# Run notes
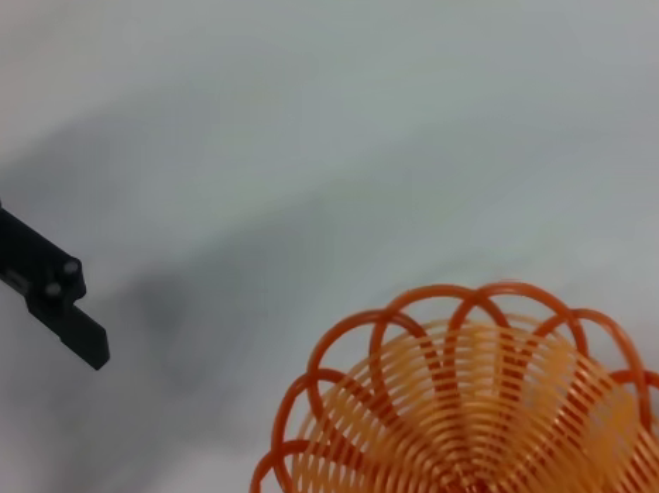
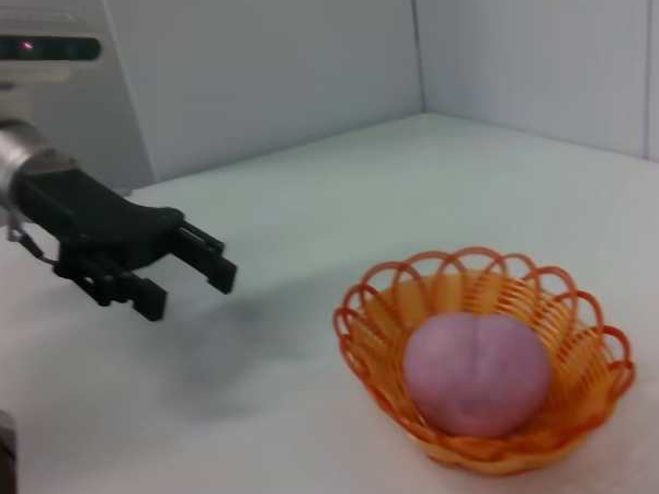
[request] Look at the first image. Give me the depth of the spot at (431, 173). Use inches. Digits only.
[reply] 14.5
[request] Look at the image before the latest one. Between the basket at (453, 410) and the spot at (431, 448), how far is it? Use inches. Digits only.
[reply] 0.6
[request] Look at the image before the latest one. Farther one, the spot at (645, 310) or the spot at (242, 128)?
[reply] spot at (242, 128)
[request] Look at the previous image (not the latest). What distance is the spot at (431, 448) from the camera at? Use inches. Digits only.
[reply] 11.0
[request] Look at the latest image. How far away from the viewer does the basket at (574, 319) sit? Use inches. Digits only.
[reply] 13.3
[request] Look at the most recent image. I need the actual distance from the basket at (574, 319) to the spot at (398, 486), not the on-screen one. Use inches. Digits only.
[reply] 4.9
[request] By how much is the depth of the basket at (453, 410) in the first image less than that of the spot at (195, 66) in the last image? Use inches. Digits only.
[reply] 22.5
